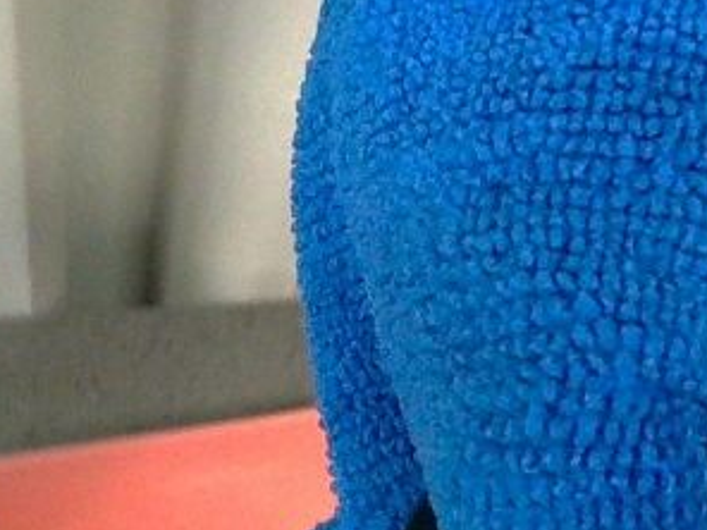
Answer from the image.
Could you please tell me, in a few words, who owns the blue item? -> Sorry, the photo can't show that.
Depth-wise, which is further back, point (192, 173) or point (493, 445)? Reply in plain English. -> Point (192, 173).
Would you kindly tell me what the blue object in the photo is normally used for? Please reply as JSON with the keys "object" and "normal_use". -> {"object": "blue cloth", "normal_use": "wiping, cleaning or drying things"}
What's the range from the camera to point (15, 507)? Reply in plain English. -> 13.5 inches or so.
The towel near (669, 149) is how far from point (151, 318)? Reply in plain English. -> Roughly 18.7 inches in a straight line.
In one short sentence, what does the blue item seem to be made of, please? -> It seems to be made of a soft, looped terry or microfibre fabric.
